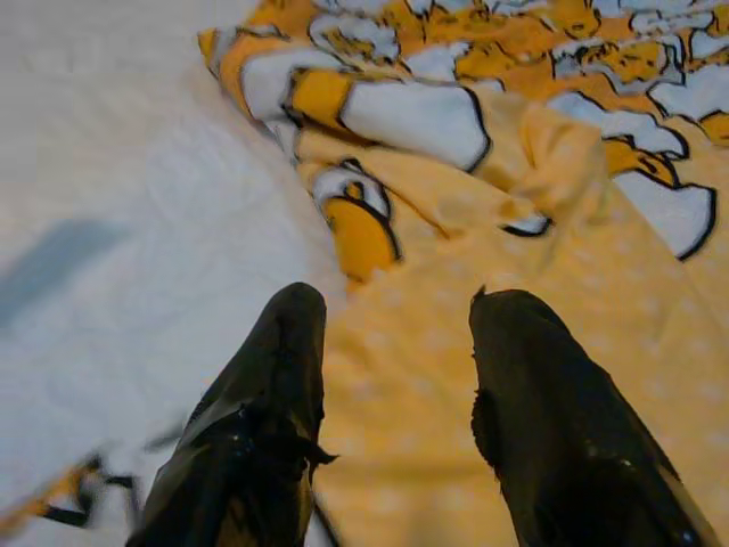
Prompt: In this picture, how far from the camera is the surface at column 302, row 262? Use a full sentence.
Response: In this image, the depth of the surface at column 302, row 262 is roughly 0.320 m.

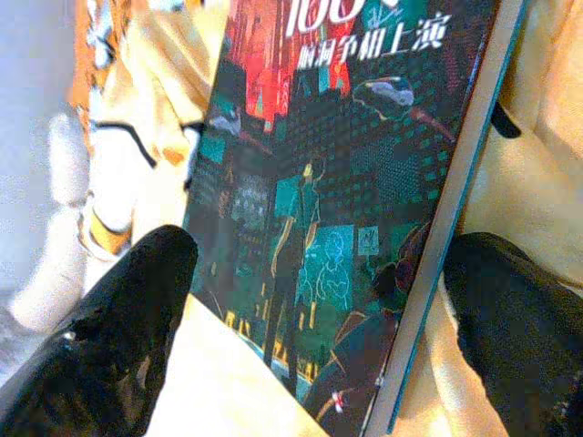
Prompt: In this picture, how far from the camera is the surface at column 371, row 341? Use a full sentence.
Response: In this image, the depth of the surface at column 371, row 341 is roughly 0.105 m.

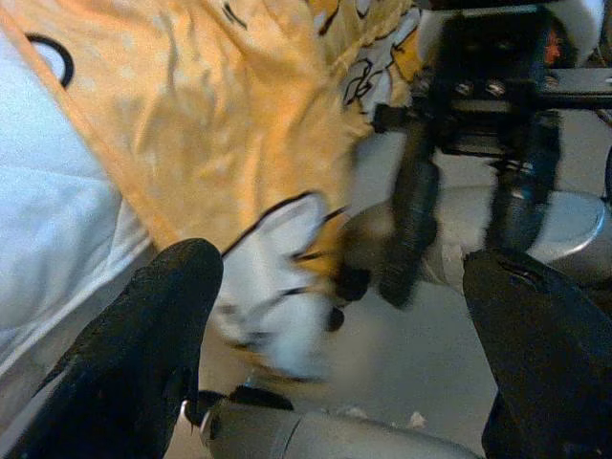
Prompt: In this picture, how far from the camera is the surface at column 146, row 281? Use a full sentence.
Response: In this image, the depth of the surface at column 146, row 281 is roughly 0.076 m.

